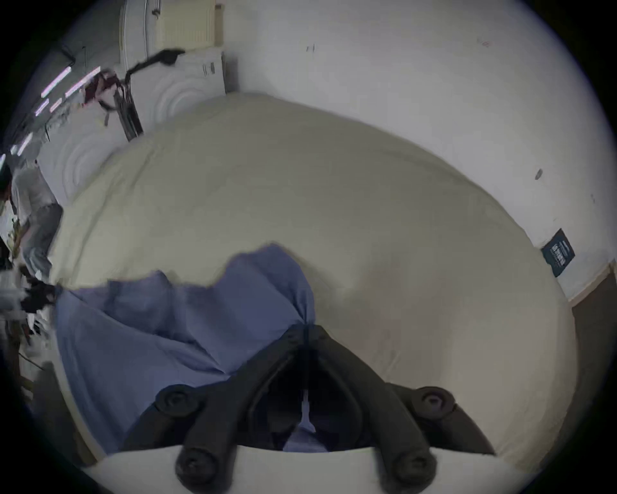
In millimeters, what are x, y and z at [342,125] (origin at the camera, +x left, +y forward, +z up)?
(-101, 465, 364)

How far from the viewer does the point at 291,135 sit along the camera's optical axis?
37.9 cm

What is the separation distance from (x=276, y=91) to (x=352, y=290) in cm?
103.8

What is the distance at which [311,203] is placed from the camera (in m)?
0.25

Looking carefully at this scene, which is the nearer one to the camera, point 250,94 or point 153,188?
point 153,188

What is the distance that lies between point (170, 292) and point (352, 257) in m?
0.21

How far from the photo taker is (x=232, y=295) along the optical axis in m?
0.16

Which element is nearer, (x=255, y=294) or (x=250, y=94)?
(x=255, y=294)

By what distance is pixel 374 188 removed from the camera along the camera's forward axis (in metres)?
0.28

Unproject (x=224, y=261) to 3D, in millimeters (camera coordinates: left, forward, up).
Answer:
(94, 189, -16)

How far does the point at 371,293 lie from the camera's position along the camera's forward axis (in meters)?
0.18

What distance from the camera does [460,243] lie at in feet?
0.76

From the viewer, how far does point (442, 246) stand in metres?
0.22

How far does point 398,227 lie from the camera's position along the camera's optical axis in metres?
0.23

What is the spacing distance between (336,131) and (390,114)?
278mm

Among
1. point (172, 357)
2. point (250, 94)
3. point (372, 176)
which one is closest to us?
point (172, 357)

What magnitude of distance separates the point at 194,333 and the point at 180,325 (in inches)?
0.96

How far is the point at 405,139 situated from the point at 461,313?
1.813ft

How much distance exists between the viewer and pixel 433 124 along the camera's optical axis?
0.41 meters

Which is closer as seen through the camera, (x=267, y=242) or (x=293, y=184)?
(x=267, y=242)

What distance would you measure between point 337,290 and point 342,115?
646 millimetres

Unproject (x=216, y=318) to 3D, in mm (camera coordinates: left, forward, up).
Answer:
(86, 149, -66)

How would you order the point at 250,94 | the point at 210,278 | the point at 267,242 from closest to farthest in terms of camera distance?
1. the point at 210,278
2. the point at 267,242
3. the point at 250,94
